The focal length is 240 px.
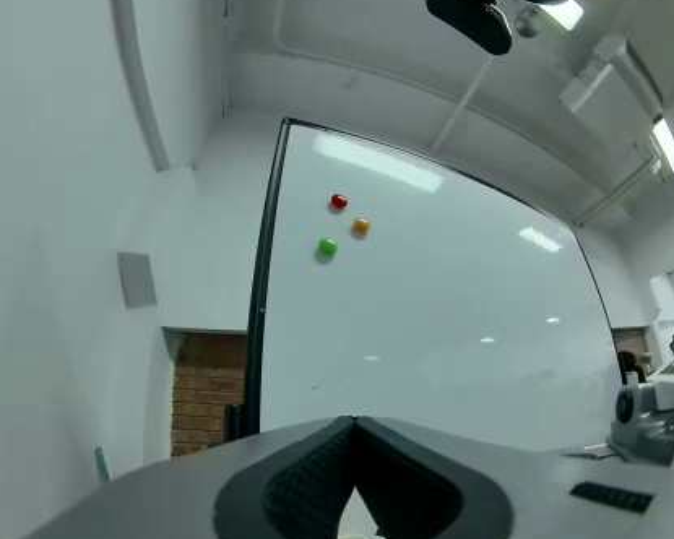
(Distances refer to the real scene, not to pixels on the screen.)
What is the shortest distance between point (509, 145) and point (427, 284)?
239.1 centimetres

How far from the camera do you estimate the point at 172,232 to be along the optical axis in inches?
39.11

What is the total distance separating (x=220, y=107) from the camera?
1.499 m

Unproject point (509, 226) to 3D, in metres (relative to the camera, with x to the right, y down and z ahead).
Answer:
(0.465, -0.129, 0.583)

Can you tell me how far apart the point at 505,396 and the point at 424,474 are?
1.352ft

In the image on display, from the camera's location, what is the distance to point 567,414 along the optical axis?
345 mm

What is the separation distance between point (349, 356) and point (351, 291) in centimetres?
9.3

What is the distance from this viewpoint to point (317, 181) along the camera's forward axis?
43.9 centimetres

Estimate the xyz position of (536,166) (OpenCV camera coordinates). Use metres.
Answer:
(2.034, -1.137, 2.036)

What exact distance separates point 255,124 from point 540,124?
2.479m

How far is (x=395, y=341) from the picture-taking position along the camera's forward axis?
32.7 centimetres

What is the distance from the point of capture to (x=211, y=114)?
1395 mm

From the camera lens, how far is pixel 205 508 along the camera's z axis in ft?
0.119

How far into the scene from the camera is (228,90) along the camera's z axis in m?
1.530

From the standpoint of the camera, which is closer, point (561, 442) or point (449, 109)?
point (561, 442)

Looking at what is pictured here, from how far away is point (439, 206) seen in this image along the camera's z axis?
1.679 feet

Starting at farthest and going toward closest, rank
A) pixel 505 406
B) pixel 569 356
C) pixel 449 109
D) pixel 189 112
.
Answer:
pixel 449 109 > pixel 189 112 > pixel 569 356 > pixel 505 406

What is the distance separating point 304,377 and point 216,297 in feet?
2.813

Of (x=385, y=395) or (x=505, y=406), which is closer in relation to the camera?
(x=385, y=395)

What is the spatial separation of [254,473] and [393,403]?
278 mm

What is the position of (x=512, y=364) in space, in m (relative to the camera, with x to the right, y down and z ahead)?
(0.322, 0.168, 0.365)

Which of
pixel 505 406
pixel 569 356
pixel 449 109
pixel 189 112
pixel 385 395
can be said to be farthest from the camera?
pixel 449 109

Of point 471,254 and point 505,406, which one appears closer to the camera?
point 505,406
